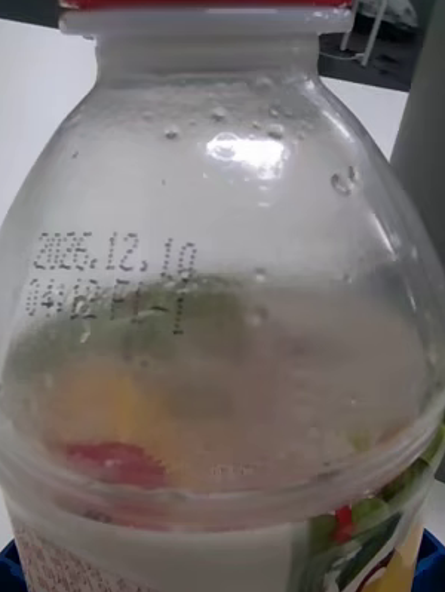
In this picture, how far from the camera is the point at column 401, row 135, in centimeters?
27.0 cm.

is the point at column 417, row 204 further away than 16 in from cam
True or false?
False.

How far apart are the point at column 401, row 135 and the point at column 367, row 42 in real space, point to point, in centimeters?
444.5 cm.

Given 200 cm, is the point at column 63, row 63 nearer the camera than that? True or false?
True.

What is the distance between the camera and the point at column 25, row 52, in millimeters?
713 mm.

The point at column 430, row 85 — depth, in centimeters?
24.2 cm.

